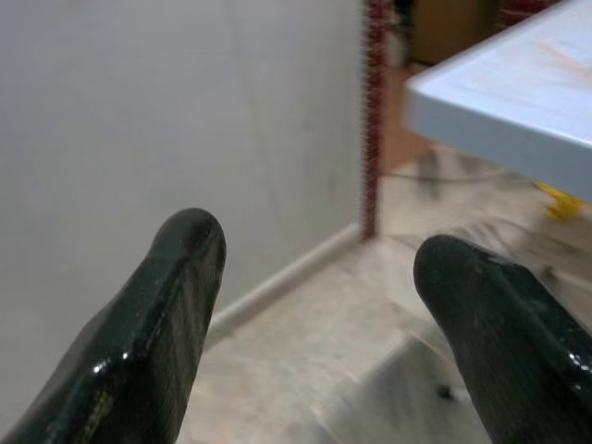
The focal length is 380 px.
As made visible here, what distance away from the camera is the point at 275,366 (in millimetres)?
949

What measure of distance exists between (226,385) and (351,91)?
2.558 feet

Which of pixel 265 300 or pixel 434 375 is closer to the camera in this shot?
pixel 434 375

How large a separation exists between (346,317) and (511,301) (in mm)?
1004

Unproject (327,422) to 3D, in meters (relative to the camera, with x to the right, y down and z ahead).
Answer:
(0.065, 0.453, 0.854)

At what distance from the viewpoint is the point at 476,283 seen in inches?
3.04

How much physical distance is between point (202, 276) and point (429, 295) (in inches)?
2.30

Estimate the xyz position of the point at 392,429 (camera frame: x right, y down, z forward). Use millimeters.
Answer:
(208, 462, 838)

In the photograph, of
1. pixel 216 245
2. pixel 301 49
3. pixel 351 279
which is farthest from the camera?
pixel 351 279

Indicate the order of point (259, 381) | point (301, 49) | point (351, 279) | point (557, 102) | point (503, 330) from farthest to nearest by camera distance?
point (351, 279), point (259, 381), point (301, 49), point (557, 102), point (503, 330)

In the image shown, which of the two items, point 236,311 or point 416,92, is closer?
point 416,92

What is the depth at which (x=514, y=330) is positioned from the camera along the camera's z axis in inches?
2.56

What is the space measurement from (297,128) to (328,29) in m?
0.22

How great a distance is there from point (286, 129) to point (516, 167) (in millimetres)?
582

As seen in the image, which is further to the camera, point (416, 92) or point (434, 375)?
point (434, 375)

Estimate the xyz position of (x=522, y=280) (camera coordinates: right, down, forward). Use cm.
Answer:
(4.2, 1.1, 7.0)

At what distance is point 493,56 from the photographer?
41.5cm

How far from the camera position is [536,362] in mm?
60

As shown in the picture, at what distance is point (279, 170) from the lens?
878mm

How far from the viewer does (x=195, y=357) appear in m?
0.08

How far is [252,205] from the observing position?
874mm

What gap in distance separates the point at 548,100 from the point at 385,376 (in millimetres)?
756

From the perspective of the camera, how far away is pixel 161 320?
6.1 cm
